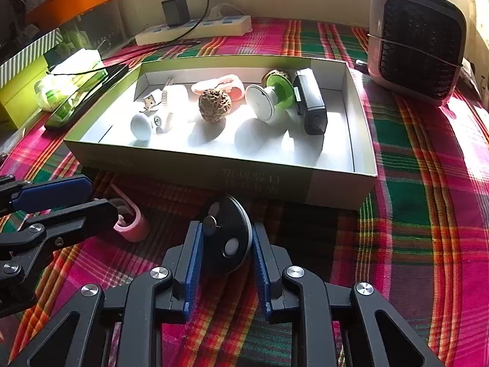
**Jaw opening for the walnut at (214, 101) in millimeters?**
29 millimetres

